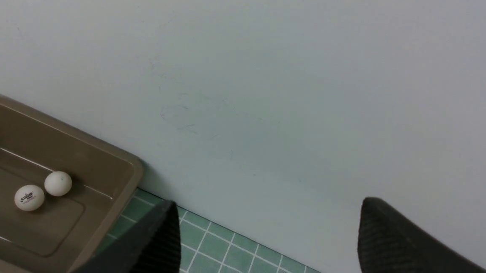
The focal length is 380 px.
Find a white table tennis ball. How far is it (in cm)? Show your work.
Position in the image: (30, 195)
Edges: (29, 184), (29, 211)
Size in the image = 211 - 184 = 27 px
Physical size ≈ 3.9 cm
Distance from the camera = focal length * physical size / size in the image = 380 * 3.9 / 27 = 54.9 cm
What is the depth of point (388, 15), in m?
0.370
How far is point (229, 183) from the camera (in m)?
0.614
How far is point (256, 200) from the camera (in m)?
0.622
